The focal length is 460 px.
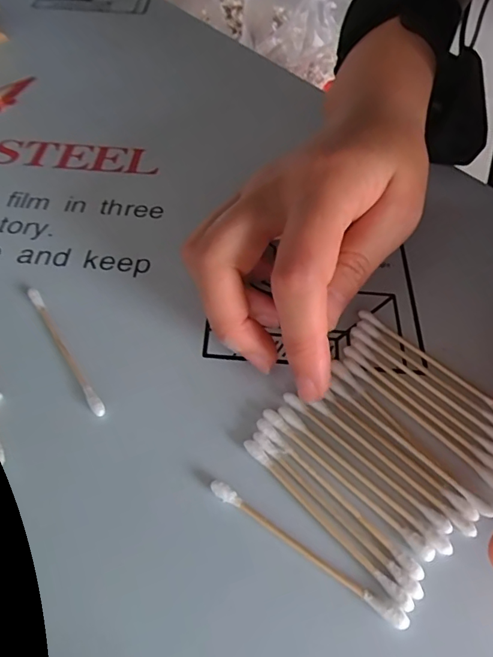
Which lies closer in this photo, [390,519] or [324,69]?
[390,519]

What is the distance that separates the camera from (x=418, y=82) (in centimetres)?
21.4

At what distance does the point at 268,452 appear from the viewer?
0.543ft

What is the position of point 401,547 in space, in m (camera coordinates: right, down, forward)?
(0.050, 0.071, 0.149)

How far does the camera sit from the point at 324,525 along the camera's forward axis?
0.504 feet

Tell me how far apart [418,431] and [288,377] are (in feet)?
0.172

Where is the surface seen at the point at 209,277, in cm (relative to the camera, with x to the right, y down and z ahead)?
(-1.3, -1.8, 16.6)

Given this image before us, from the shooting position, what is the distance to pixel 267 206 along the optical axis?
6.79 inches

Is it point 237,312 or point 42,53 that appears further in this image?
point 42,53

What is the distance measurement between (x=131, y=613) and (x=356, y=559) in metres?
0.072

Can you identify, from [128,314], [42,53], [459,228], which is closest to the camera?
[128,314]

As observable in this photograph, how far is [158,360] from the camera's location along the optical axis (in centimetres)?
18.7

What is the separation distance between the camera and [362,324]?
0.645 ft

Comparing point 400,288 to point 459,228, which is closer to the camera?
point 400,288

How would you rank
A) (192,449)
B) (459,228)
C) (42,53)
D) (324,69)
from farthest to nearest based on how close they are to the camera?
(324,69) → (42,53) → (459,228) → (192,449)

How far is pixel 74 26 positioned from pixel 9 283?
0.269 meters

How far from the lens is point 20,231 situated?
0.227 metres

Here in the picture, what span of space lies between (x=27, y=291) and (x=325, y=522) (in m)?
0.155

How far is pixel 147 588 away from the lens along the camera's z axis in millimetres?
143

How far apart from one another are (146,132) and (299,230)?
0.589 ft

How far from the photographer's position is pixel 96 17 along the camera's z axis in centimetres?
37.2

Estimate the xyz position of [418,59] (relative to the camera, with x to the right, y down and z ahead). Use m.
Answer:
(0.080, -0.125, 0.214)
